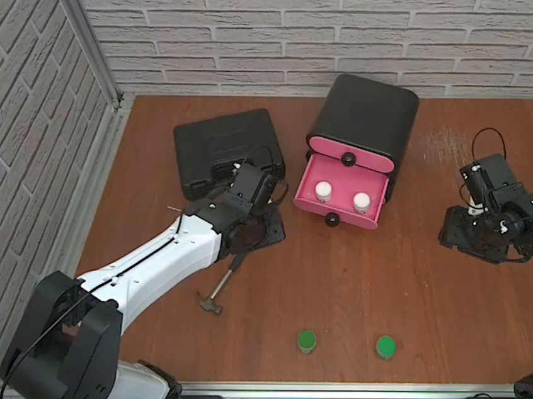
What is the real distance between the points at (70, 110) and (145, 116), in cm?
19.1
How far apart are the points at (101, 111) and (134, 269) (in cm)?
84.5
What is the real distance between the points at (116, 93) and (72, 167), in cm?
26.0
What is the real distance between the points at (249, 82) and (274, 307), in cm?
60.9
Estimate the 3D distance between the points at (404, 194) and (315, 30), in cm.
44.5
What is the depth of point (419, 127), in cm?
104.6
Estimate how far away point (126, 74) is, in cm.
121.6
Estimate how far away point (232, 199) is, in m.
0.69
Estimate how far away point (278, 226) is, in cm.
78.6
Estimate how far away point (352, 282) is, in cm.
91.0
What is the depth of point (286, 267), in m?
0.93
